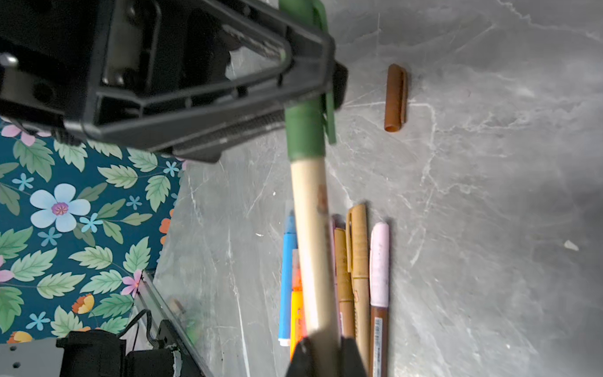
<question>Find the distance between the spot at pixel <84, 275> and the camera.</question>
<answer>655 mm</answer>
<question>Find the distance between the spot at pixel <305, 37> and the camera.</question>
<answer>92 mm</answer>
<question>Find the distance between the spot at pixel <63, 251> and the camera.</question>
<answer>631 mm</answer>
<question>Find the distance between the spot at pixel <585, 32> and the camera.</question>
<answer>160 mm</answer>
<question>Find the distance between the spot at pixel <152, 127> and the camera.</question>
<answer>98 mm</answer>
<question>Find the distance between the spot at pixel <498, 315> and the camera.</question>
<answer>164 mm</answer>
